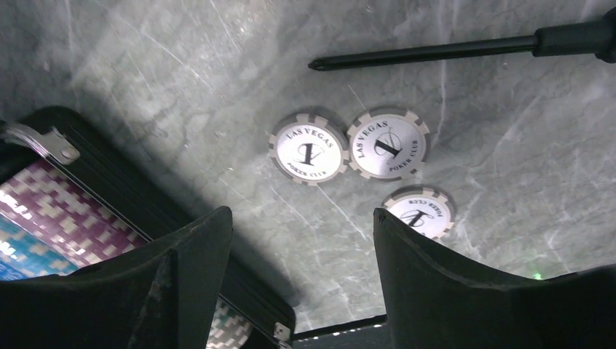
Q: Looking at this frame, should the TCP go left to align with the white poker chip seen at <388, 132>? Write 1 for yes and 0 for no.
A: 0
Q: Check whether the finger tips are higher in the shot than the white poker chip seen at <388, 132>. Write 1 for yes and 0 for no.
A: 0.
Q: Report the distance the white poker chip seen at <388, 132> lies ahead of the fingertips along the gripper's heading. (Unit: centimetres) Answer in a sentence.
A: Ignoring sideways offset, the white poker chip seen at <388, 132> is ahead of the fingertips along the approach axis by 2.5 centimeters.
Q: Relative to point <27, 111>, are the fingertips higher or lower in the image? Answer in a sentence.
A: The fingertips are lower in the image.
